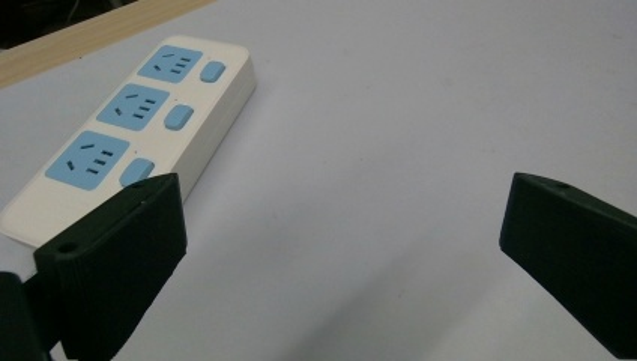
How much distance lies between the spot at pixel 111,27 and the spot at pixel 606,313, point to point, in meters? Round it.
Straight line: 0.43 meters.
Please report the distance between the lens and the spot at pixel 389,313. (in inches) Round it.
It's roughly 6 inches from the lens.
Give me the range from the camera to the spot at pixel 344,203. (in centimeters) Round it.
Its depth is about 19 centimeters.
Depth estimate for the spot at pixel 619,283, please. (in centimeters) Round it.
Its depth is about 6 centimeters.
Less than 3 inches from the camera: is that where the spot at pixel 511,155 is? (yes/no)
no
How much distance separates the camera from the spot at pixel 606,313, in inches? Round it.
The camera is 3 inches from the spot at pixel 606,313.
